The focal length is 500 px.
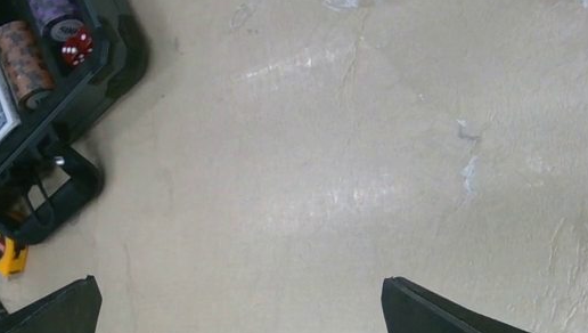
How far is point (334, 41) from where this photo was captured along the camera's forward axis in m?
0.325

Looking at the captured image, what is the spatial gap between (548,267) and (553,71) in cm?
10.3

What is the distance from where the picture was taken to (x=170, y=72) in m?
0.389

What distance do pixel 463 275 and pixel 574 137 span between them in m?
0.094

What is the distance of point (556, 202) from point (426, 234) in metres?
0.069

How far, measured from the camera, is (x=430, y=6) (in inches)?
11.68

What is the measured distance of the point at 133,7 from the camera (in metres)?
0.406

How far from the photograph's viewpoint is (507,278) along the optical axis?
0.281 meters

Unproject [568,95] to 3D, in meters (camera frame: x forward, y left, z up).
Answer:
(0.266, -0.140, 0.037)

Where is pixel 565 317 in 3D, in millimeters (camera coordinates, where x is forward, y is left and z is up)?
(269, -140, -78)

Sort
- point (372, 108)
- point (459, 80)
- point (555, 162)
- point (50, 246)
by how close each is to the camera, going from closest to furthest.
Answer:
point (555, 162)
point (459, 80)
point (372, 108)
point (50, 246)

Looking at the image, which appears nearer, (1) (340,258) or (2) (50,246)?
(1) (340,258)

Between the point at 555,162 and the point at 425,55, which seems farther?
the point at 425,55

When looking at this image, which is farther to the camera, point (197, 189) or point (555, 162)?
point (197, 189)

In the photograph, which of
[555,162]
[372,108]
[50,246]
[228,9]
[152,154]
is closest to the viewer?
[555,162]

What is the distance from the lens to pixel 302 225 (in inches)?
13.30

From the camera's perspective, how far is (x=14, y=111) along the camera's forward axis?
1.301 feet

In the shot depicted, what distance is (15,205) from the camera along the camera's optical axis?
458mm

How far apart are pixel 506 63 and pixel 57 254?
1.353ft

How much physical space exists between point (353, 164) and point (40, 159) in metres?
0.269

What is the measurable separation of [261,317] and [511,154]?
19.6cm

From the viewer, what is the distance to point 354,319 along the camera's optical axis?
0.322 metres

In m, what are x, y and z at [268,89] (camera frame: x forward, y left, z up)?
(0.348, 0.019, 0.054)
